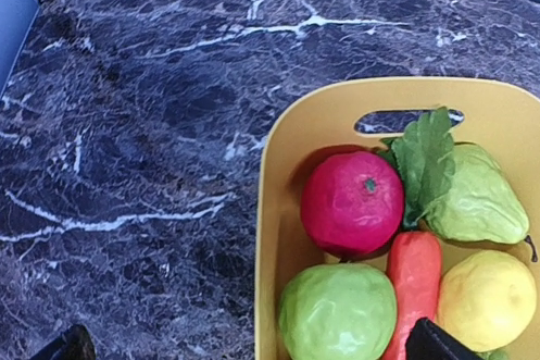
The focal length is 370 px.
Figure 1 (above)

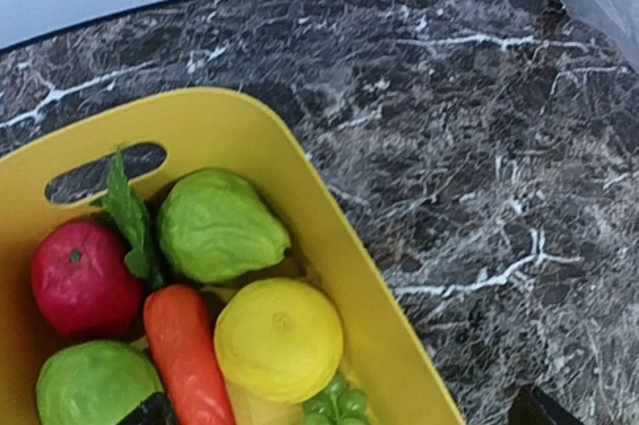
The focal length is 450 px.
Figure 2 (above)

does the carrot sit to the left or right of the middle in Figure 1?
right
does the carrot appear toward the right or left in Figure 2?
left
